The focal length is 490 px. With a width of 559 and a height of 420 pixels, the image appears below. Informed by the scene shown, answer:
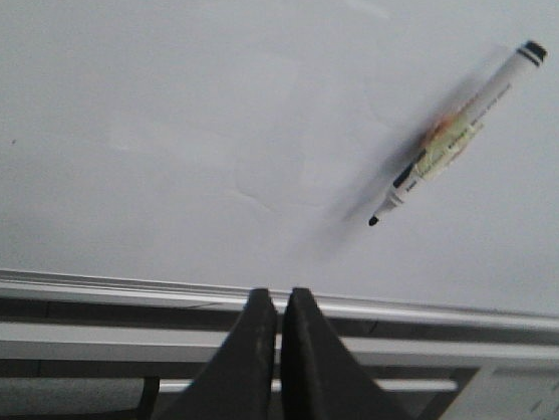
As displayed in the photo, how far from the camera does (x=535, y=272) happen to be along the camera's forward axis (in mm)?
405

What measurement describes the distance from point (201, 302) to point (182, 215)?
2.95 inches

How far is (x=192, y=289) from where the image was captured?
1.093 feet

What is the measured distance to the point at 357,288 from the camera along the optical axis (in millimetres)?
369

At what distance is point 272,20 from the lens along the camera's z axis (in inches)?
9.28

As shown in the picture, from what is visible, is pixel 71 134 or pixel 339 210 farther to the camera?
pixel 339 210

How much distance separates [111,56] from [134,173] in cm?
6.5

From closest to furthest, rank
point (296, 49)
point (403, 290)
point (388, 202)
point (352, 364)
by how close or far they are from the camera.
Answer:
point (352, 364) < point (296, 49) < point (388, 202) < point (403, 290)

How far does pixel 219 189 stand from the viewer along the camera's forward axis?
28.8 cm

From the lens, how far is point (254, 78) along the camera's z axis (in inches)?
9.90

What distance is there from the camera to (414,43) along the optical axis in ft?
0.85

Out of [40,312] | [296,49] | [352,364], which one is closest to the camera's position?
[352,364]

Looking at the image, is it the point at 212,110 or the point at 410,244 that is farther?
the point at 410,244

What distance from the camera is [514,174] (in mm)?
333

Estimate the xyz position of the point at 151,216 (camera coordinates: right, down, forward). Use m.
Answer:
(-0.075, 0.004, 0.290)

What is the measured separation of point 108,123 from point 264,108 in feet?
0.26

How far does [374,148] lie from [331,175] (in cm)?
3.0

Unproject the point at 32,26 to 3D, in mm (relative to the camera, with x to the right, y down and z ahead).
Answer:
(-108, -80, 216)

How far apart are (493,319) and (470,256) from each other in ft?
0.28

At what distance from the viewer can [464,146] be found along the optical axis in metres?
0.29

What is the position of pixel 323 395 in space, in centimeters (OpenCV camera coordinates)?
(0.6, 2.6, 7.3)

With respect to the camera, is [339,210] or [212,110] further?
[339,210]

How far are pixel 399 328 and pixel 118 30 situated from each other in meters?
0.32
